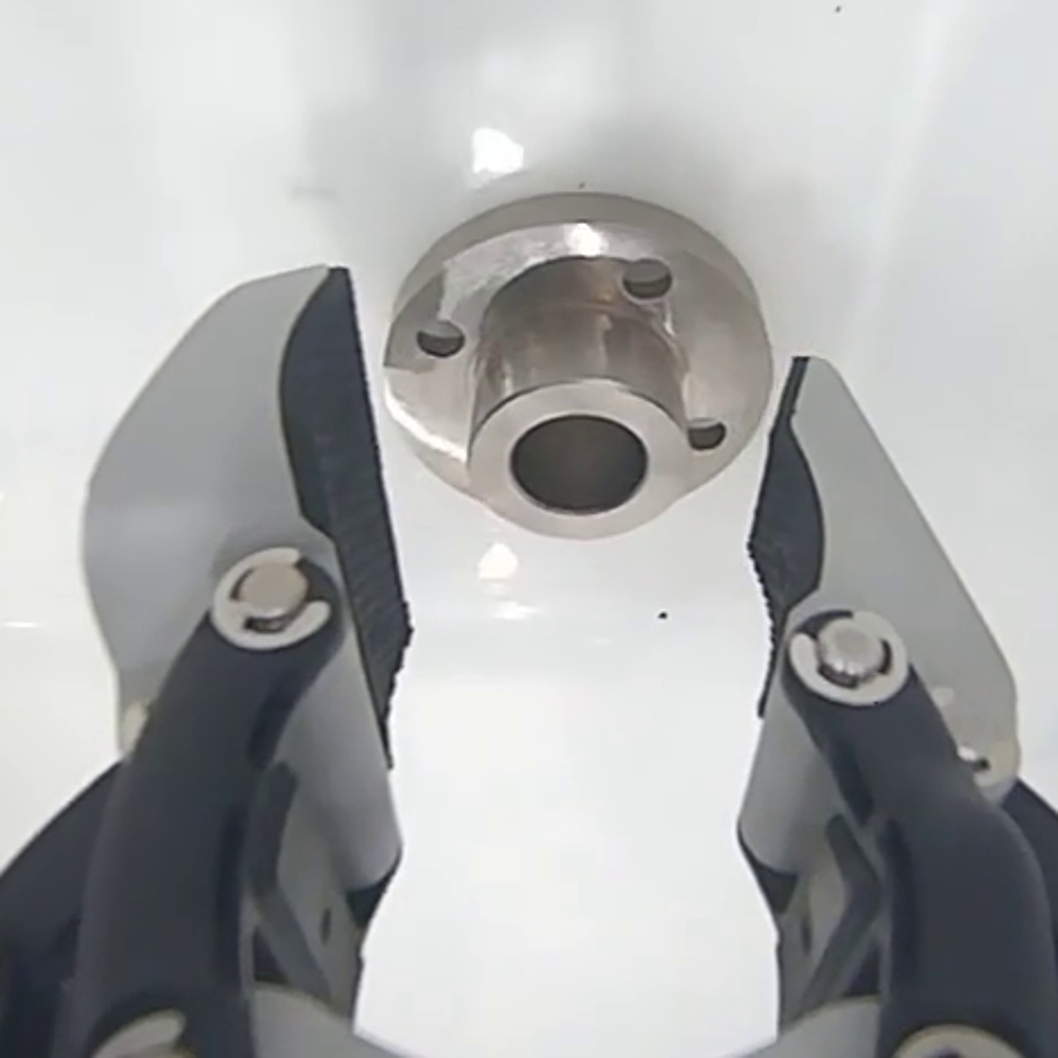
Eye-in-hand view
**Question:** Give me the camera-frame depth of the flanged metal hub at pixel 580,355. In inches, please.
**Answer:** about 5.5 inches

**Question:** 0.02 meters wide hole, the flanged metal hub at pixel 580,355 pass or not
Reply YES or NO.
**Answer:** NO

